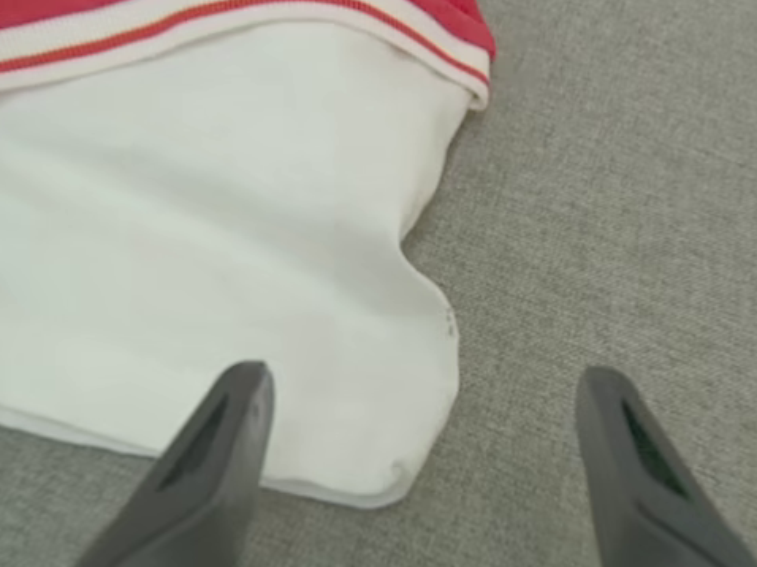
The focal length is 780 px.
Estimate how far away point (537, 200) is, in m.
0.187
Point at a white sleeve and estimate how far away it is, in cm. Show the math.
Location: (117, 263)
Edge pixels: (111, 450), (133, 64)
Apparent size = √((133 − 111)² + (450 − 64)²) = 387 px
Physical size ≈ 8.0 cm
Depth = focal length × physical size / apparent size = 780 × 8.0 / 387 = 16.1 cm
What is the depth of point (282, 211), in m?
0.156
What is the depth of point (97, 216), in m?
0.157
